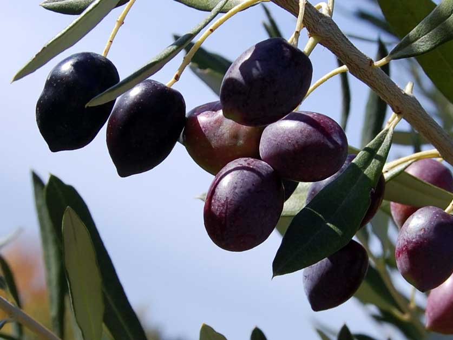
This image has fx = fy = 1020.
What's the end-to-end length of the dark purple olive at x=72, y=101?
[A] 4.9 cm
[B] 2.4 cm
B

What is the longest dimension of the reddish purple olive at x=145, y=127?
2.2 cm

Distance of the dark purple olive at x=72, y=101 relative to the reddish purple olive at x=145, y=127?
1.7 cm

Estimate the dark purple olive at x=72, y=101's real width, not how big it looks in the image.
1.5 cm

